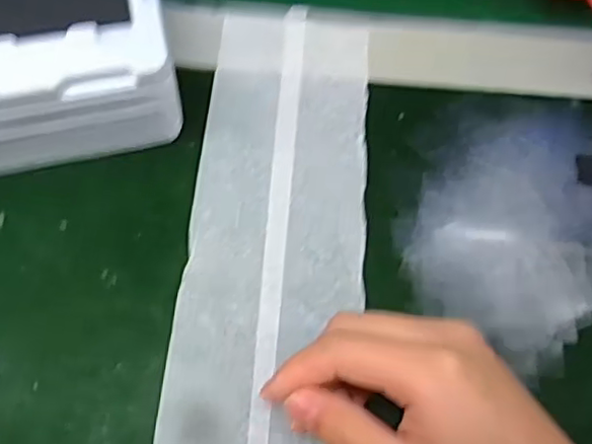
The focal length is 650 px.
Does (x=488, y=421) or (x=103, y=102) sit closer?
(x=488, y=421)

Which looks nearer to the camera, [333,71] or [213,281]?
[213,281]

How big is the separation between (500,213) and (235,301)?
14.2 centimetres

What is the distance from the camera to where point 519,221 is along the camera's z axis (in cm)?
34.5

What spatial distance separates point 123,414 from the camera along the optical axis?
0.294 meters

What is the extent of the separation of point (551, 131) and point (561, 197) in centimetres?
4.0

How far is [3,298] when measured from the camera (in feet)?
1.012

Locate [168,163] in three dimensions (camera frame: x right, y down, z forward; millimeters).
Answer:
(-69, -32, 346)

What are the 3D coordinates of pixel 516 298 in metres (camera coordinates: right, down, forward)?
(0.104, 0.035, 0.328)

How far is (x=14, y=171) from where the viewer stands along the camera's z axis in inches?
13.08

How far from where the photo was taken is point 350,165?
0.352 metres

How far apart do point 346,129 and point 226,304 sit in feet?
0.387

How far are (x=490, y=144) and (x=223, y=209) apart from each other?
148 mm

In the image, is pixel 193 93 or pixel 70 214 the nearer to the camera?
pixel 70 214

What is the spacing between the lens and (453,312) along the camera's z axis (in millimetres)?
324

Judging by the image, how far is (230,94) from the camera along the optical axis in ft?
1.197

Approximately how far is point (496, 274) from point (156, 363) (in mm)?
169

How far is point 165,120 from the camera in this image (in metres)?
0.332

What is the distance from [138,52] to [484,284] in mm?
201

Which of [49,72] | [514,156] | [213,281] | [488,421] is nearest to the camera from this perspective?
[488,421]

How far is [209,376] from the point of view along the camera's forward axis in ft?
0.999

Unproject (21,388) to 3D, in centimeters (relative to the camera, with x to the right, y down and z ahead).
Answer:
(-12.6, 7.6, 29.4)

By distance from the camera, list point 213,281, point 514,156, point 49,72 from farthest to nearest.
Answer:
point 514,156 > point 213,281 > point 49,72
